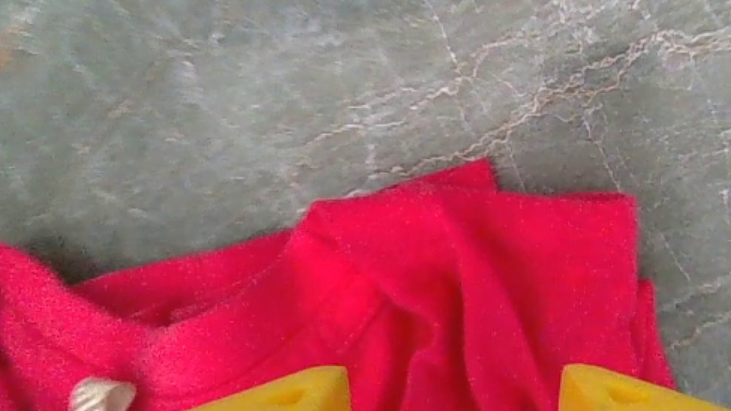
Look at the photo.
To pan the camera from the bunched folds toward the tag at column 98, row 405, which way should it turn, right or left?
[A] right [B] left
B
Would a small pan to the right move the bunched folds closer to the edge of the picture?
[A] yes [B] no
B
